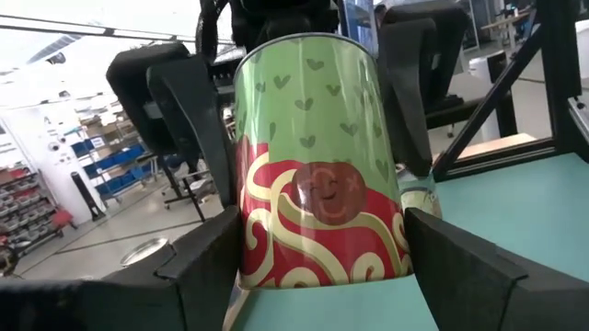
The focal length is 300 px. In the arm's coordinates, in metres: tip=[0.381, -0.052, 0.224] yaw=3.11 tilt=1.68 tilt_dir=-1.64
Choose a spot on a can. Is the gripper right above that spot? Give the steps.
Can: pixel (317, 188)
Spot straight below the gripper: (324, 220)
Error right in the image ~ 0.002 m
Error up in the image ~ -0.017 m (as if seen from straight overhead; perspective puts the point's pixel above the landing spot)
Image right, in the arm's axes = (cos(yaw), sin(yaw)) = (cos(3.11), sin(3.11)) = (-1.000, 0.032)
Image up, in the arm's axes = (-sin(yaw), cos(yaw)) = (-0.032, -1.000)
Move = error right * image right + error up * image up = 0.002 * (-1.000, 0.032) + (-0.017) * (-0.032, -1.000) = (-0.001, 0.017) m
Goal = tip + move = (0.381, -0.052) + (-0.001, 0.017) = (0.380, -0.035) m
Length of the move = sqrt((-0.001)**2 + 0.017**2) = 0.017 m
Lined up (within 0.02 m)? 0.017 < 0.02, so yes
